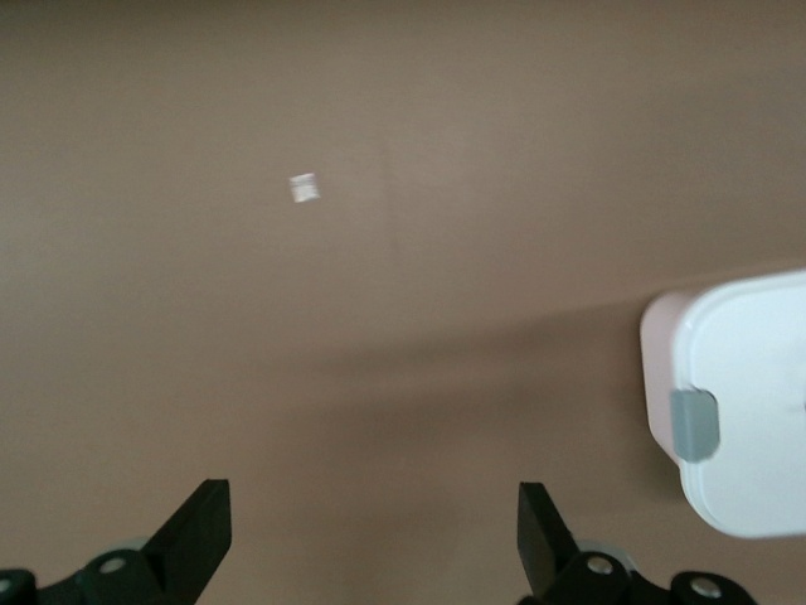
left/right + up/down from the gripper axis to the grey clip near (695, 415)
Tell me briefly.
It's 26.0 centimeters right and 5.3 centimeters down.

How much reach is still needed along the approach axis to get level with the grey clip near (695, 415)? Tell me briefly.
25.1 centimeters or so.

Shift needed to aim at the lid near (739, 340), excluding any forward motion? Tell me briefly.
Shift 29.4 centimeters right and 1.2 centimeters up.

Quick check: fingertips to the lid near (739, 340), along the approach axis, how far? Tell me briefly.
It's 25.1 centimeters.

